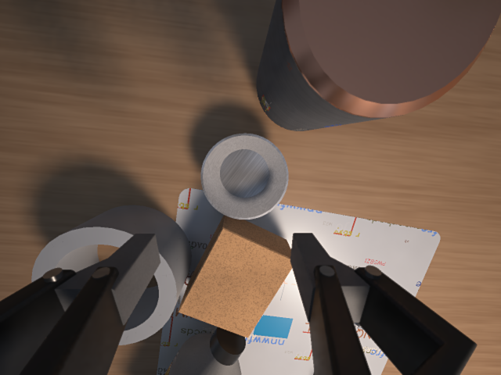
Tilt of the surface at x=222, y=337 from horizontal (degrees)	90
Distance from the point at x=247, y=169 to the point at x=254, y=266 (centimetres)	8.1
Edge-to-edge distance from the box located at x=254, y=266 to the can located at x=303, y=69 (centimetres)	9.0
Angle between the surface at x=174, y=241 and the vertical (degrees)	0
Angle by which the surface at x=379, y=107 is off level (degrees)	44
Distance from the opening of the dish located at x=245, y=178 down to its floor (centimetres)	2.2
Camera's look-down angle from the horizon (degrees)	77
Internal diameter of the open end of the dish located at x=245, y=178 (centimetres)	6.5
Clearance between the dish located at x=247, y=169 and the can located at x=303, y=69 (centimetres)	1.6
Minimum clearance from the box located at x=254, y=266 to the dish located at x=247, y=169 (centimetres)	0.6
